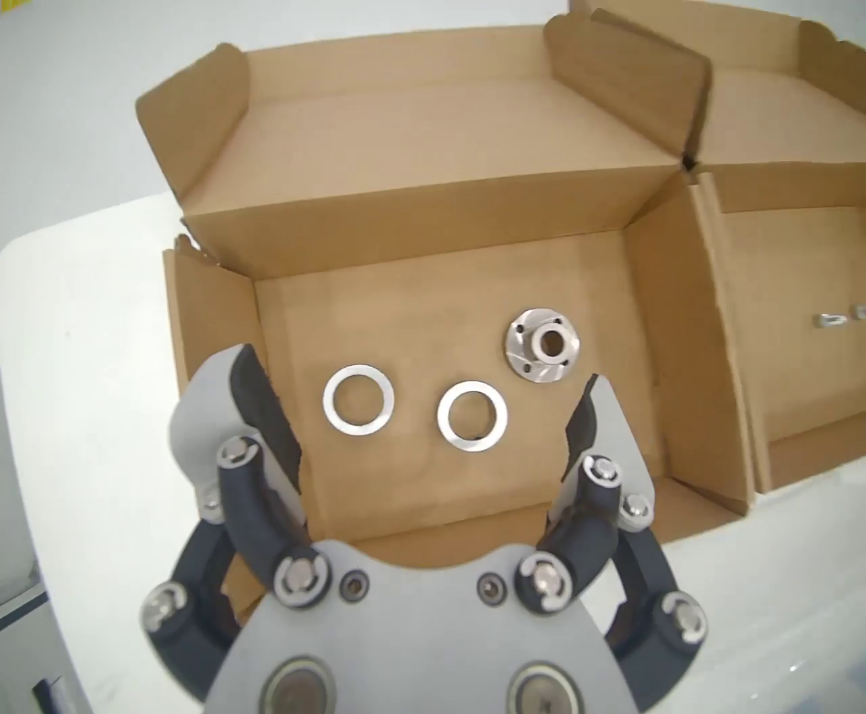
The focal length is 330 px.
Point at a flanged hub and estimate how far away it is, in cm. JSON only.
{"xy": [539, 345], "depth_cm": 22.4}
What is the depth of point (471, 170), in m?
0.19
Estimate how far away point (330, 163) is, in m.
0.21
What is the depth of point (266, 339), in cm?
23.6
